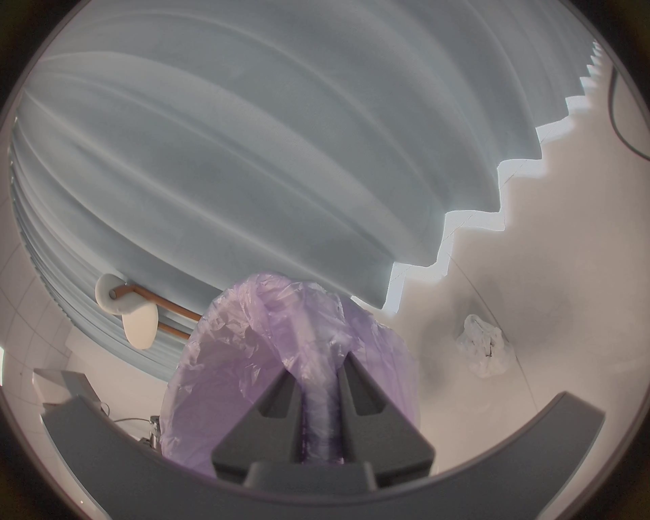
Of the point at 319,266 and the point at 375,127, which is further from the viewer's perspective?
the point at 319,266

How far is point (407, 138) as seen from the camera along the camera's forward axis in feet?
0.86

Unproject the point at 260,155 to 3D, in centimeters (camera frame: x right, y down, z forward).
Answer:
(-11.4, -18.3, 26.9)

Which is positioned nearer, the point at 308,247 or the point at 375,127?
the point at 375,127

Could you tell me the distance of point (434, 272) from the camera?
0.41 metres

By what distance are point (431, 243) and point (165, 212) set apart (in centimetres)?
62.8

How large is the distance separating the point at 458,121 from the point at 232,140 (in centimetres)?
37.0

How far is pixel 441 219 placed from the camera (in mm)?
388

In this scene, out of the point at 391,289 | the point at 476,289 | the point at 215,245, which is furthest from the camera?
the point at 391,289

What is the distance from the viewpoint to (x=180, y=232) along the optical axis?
1.117ft

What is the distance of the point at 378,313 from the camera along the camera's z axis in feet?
1.63

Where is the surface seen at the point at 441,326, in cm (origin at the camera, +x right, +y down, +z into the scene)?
(25.7, 14.6, 32.8)

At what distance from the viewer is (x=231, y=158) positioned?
0.881ft

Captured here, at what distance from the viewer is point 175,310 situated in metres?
0.43

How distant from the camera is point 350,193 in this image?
0.28 m

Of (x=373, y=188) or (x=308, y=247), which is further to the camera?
(x=308, y=247)

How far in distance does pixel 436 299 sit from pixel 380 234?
0.21 metres

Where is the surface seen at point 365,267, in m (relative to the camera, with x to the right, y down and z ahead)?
(0.101, 0.019, 0.433)

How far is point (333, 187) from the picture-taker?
0.929 feet

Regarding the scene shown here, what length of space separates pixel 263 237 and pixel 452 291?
0.42m

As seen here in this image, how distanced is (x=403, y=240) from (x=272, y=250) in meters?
0.27

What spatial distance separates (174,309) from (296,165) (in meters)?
0.55

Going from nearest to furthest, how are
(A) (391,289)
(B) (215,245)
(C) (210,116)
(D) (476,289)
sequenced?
(C) (210,116) < (D) (476,289) < (B) (215,245) < (A) (391,289)
